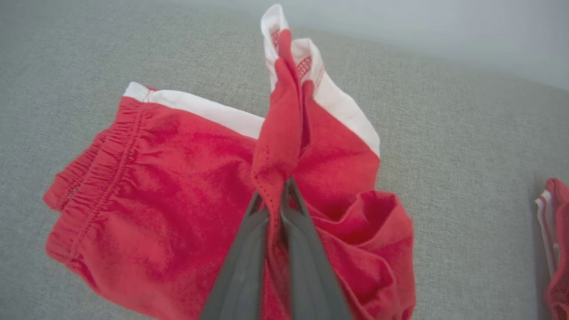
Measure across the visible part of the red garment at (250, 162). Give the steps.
Physical span ≈ 23.3 cm
Opposite edges: (71, 163), (378, 162)
Span in pixels = √((378 - 71)² + (163 - 162)²) = 307 px
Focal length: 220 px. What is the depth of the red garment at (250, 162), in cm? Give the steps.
Distance = focal length × physical span / span in pixels = 220 × 23.3 / 307 = 16.7 cm
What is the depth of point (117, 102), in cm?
19.1
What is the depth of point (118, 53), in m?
0.211
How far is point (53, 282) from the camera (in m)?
0.150
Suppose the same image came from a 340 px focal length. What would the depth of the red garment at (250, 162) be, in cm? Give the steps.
Distance = focal length × physical span / span in pixels = 340 × 23.3 / 307 = 25.8 cm
